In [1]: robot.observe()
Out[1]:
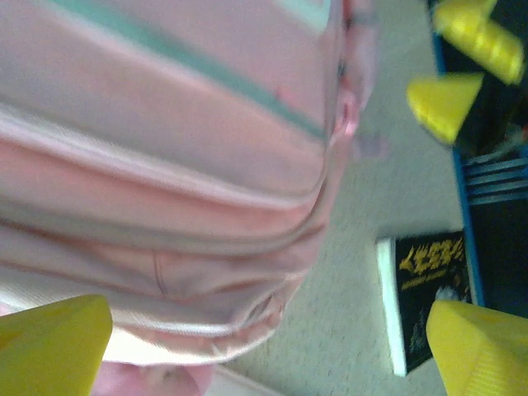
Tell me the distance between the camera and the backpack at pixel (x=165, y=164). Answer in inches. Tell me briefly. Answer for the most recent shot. Approximately 6.0 inches.
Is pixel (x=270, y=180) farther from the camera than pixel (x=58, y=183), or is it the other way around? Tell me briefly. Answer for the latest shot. Pixel (x=270, y=180) is further away.
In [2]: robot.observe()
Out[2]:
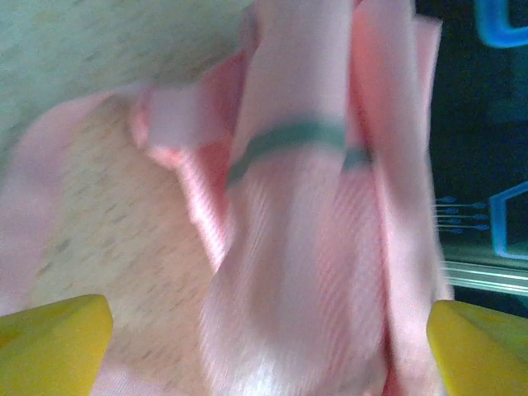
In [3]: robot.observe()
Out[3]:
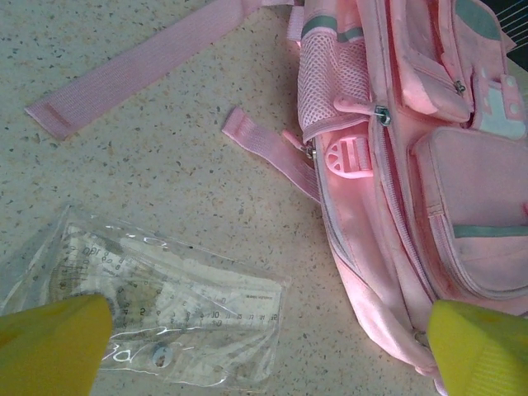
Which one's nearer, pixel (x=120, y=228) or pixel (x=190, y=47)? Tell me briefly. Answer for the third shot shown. Pixel (x=120, y=228) is nearer the lens.
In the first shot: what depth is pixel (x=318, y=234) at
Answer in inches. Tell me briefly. It's 9.1 inches away.
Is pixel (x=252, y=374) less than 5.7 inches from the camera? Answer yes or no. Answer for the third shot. No.
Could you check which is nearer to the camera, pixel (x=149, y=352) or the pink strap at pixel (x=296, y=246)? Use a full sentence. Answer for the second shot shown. It looks like the pink strap at pixel (x=296, y=246) is nearer.
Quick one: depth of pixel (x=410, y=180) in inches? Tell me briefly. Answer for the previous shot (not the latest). About 4.7 inches.
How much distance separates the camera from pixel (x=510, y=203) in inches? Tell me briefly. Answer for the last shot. It's 12.8 inches away.
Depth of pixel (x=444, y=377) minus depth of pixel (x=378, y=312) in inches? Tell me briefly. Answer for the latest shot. Estimated -6.7 inches.
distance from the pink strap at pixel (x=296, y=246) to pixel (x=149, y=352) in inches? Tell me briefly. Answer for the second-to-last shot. Straight line: 5.0 inches.
